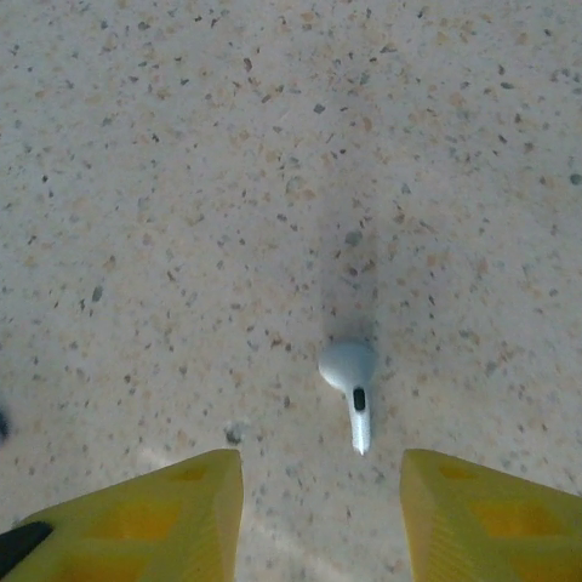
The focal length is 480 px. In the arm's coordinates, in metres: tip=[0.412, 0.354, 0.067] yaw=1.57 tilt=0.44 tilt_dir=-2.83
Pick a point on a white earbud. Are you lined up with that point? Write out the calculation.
White earbud: pixel (348, 367)
Where the gripper would land: (342, 407)
Gap right in the picture ≈ 0.002 m
Gap up in the picture ≈ 0.012 m
Picture right, in the arm's axes = (cos(yaw), sin(yaw)) = (cos(1.57), sin(1.57)) = (0.001, 1.000)
Picture up, in the arm's axes = (-sin(yaw), cos(yaw)) = (-1.000, 0.001)
Move = gap right × picture right + gap up × picture up = 0.002 × (0.001, 1.000) + 0.012 × (-1.000, 0.001) = (-0.012, 0.002) m
Target = tip + move = (0.412, 0.354) + (-0.012, 0.002) = (0.400, 0.356) m
Distance to move = √((-0.012)² + 0.002²) = 0.012 m
Lined up (within 0.02 m)? 0.012 < 0.02, so yes
